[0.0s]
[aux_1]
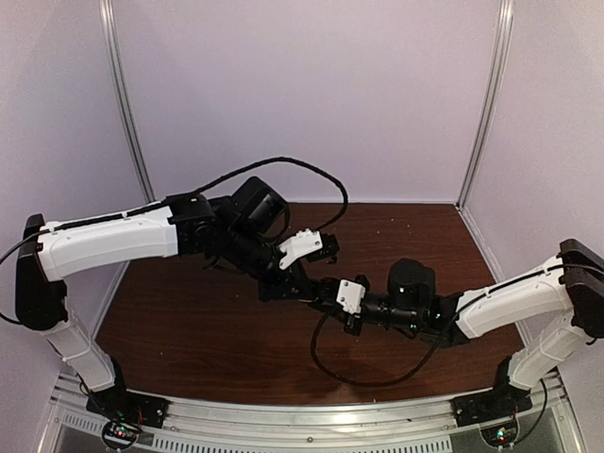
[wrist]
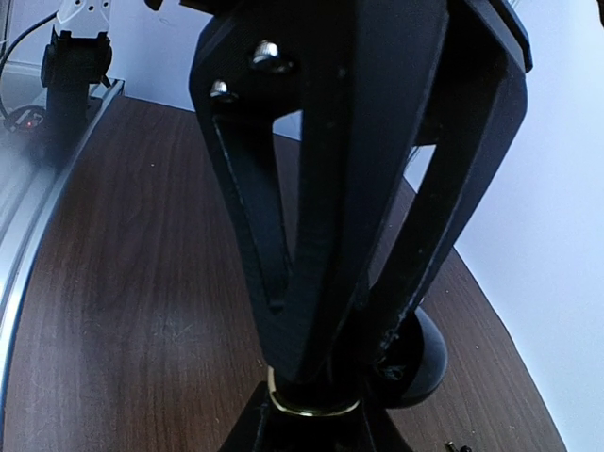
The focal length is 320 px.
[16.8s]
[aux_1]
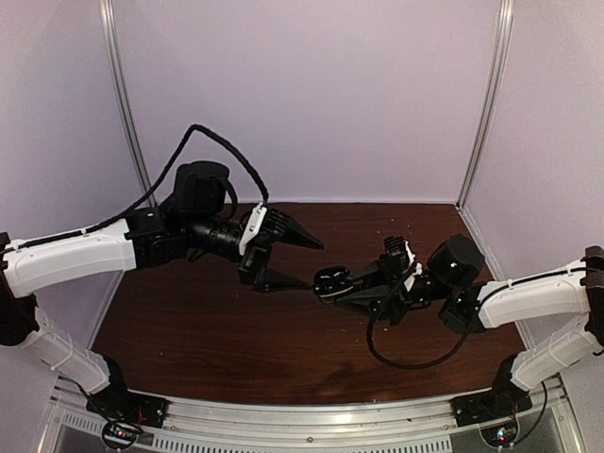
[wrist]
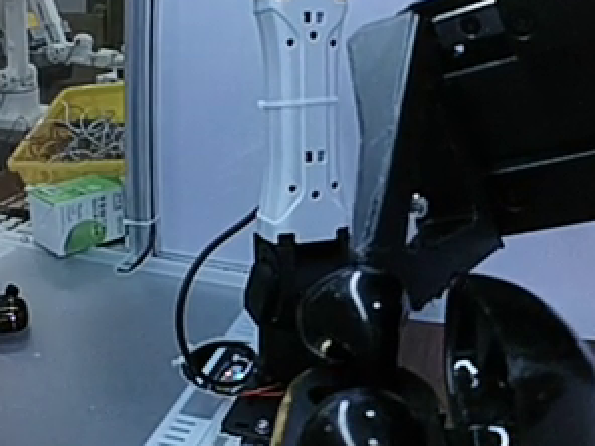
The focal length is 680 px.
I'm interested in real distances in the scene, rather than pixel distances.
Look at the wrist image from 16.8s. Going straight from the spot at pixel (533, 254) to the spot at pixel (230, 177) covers 35.7 cm.
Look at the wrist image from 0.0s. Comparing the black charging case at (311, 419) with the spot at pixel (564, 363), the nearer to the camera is the black charging case at (311, 419).
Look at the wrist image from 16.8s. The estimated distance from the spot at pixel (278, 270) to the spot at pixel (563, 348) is 44.4 cm.
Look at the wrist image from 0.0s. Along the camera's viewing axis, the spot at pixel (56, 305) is 20.4 cm out.
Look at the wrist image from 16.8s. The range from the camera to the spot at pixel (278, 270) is 52.1 cm.
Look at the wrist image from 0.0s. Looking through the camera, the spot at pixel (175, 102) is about 58.4 cm away.
